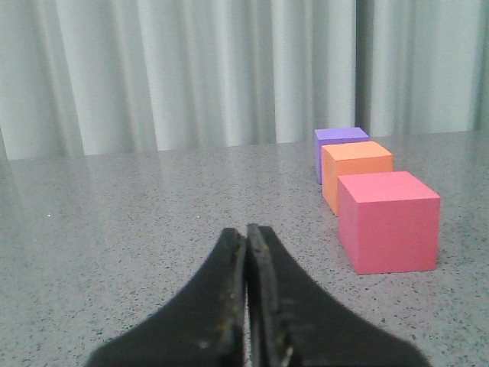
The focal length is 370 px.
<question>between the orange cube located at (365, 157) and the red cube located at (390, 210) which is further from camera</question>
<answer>The orange cube.</answer>
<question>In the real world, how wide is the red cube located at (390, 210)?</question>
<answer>About 3.1 in.</answer>
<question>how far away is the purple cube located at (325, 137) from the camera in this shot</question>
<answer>About 18.7 in.</answer>
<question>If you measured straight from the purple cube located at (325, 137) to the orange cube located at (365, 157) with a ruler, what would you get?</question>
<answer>About 4.2 in.</answer>
